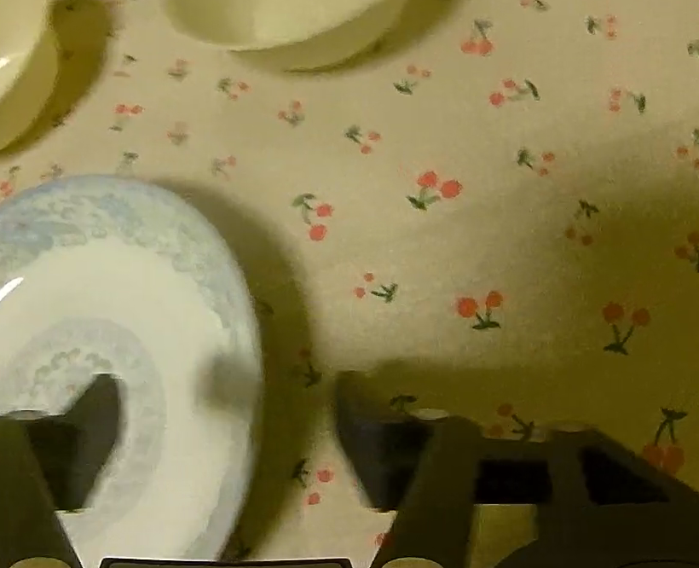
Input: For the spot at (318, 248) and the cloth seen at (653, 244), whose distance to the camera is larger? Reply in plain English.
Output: Between the spot at (318, 248) and the cloth seen at (653, 244), the object deeper in the scene is the spot at (318, 248).
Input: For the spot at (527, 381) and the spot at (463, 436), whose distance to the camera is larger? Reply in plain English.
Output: Between the spot at (527, 381) and the spot at (463, 436), the object deeper in the scene is the spot at (527, 381).
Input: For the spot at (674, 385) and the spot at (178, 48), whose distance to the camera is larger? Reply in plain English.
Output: Between the spot at (674, 385) and the spot at (178, 48), the object deeper in the scene is the spot at (178, 48).
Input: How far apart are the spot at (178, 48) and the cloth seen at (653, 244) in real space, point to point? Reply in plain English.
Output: The straight-line distance between the spot at (178, 48) and the cloth seen at (653, 244) is 0.21 metres.
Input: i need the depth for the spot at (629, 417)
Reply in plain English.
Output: The camera is separated from the spot at (629, 417) by 0.16 metres.
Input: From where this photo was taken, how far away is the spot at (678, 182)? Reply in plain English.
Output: The spot at (678, 182) appears at a camera distance of 0.18 metres.
